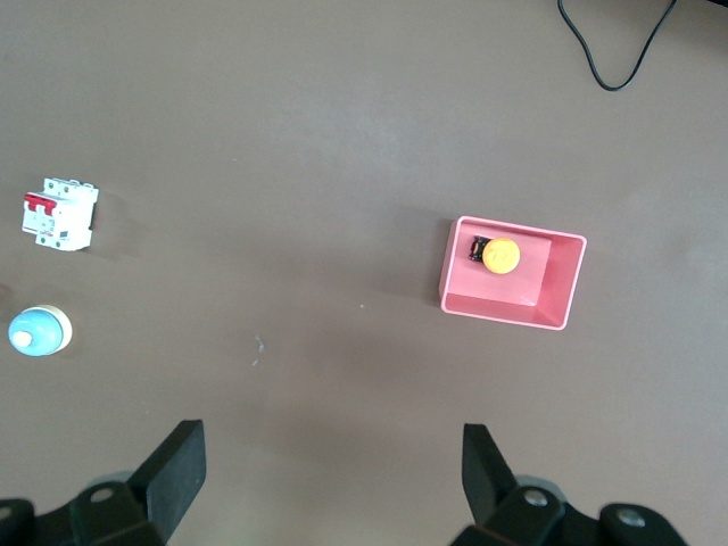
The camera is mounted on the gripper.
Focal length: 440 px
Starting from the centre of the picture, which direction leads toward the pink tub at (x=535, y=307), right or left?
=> Right
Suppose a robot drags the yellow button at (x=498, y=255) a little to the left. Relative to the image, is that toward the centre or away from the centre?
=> Toward the centre
